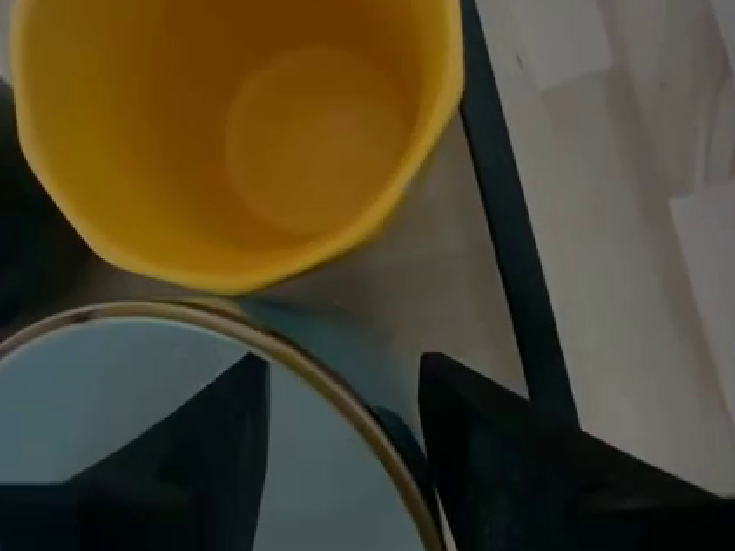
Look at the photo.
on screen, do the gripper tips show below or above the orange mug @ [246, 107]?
below
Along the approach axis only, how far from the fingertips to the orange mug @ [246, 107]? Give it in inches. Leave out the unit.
4.3
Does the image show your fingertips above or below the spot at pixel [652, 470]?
above
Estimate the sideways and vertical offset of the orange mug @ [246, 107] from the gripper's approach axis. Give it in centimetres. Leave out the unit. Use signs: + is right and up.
-3.0, 4.6
